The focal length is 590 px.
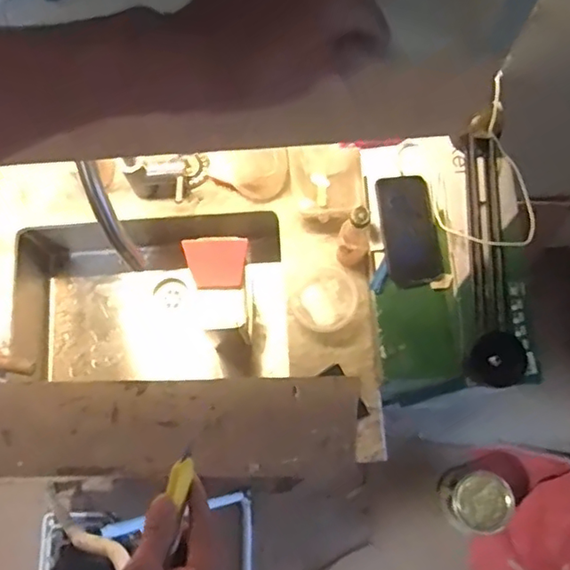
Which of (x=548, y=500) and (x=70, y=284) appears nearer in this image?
(x=70, y=284)

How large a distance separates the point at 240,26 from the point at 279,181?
2.471 ft

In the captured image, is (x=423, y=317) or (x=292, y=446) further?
(x=292, y=446)

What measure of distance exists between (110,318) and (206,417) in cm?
39.6

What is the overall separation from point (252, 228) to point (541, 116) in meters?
0.77

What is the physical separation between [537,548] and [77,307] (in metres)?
1.49

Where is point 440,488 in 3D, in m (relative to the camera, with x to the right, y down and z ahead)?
(0.468, 0.613, 1.772)

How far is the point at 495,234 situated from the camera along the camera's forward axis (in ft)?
2.99

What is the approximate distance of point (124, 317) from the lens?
4.271 feet

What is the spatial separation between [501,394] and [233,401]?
3.669 ft

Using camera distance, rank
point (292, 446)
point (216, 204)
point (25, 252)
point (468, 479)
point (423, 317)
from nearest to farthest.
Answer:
1. point (423, 317)
2. point (292, 446)
3. point (216, 204)
4. point (25, 252)
5. point (468, 479)

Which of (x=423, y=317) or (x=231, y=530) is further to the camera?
(x=231, y=530)

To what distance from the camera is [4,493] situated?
6.012ft

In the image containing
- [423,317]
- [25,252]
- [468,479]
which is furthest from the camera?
[468,479]

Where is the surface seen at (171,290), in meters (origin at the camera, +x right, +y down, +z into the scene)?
(-0.253, 0.012, 1.306)

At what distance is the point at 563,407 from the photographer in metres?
1.74

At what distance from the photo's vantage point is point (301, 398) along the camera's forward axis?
3.314 feet

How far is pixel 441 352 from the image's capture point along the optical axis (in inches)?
34.87

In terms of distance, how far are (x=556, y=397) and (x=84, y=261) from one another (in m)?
1.35

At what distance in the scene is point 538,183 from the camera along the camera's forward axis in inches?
61.19

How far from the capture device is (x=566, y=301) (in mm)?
1771

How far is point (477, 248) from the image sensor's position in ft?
2.90

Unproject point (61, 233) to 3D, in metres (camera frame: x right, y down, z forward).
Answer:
(-0.490, -0.113, 1.286)
